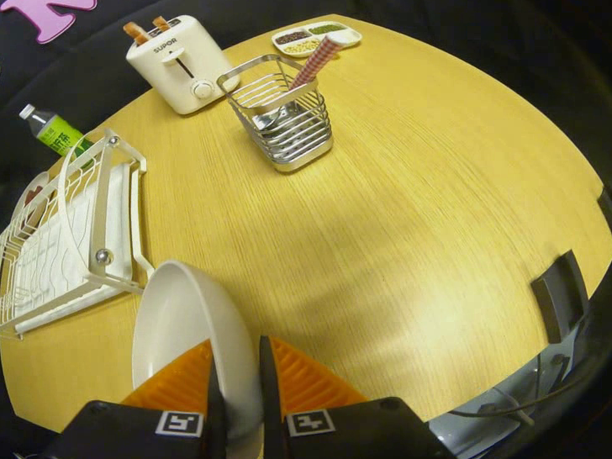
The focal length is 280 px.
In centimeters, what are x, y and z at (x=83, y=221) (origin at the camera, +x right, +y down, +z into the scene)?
(-33.5, -1.5, 32.0)

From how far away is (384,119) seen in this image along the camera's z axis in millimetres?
274

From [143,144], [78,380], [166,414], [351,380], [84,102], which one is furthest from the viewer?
[84,102]

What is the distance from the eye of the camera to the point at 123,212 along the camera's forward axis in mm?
281

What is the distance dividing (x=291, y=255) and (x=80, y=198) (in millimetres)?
389

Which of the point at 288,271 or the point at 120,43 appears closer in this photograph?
the point at 288,271

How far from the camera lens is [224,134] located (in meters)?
0.326

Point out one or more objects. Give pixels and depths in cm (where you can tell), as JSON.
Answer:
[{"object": "toaster", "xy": [179, 63], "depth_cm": 27.7}, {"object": "wire basket", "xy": [284, 120]}, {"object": "wooden table", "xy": [414, 239], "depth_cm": 21.1}, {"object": "white plate", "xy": [188, 330]}, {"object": "spoon", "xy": [313, 63], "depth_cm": 16.4}, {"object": "white dish rack", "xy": [62, 255], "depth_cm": 30.3}]

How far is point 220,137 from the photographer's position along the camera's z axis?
32.5cm

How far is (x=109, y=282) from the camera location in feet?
0.626

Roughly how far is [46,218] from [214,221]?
44.0cm

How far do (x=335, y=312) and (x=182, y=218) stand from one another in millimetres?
196

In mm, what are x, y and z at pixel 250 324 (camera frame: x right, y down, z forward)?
(-42, 89, 208)

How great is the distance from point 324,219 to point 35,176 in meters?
0.892

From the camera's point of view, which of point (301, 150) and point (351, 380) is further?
point (301, 150)

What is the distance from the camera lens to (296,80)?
0.190 meters

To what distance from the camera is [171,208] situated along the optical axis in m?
0.290

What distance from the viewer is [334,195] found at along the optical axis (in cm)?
24.6
